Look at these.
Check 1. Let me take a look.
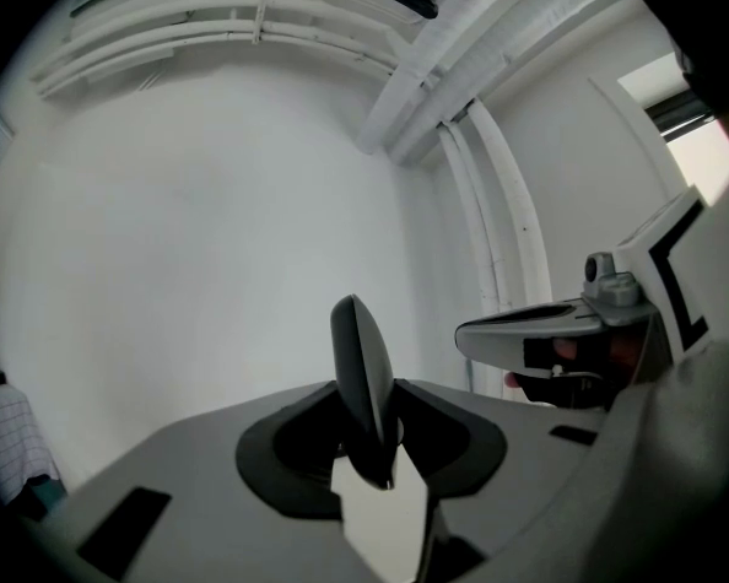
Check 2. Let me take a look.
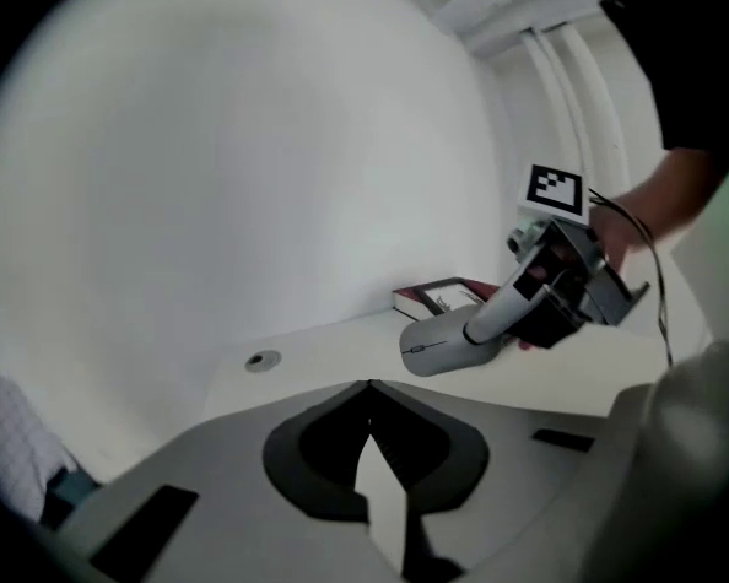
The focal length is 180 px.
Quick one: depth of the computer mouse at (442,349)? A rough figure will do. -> 165 mm
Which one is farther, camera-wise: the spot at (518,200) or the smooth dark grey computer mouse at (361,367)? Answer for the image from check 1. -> The spot at (518,200)
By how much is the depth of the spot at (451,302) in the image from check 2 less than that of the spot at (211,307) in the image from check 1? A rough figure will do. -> 153 mm
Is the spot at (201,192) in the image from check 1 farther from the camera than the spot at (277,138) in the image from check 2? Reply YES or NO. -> YES
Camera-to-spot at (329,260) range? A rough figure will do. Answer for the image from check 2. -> 407 mm
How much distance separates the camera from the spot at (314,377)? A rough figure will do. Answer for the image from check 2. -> 267 mm
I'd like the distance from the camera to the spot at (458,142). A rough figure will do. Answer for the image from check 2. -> 490 mm
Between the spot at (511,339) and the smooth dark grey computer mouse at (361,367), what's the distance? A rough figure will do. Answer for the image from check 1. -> 94 mm
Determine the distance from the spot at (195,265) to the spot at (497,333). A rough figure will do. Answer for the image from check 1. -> 799 mm
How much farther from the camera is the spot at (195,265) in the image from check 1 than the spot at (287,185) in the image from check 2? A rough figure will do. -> 181 mm
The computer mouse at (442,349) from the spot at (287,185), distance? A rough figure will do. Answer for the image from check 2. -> 392 mm
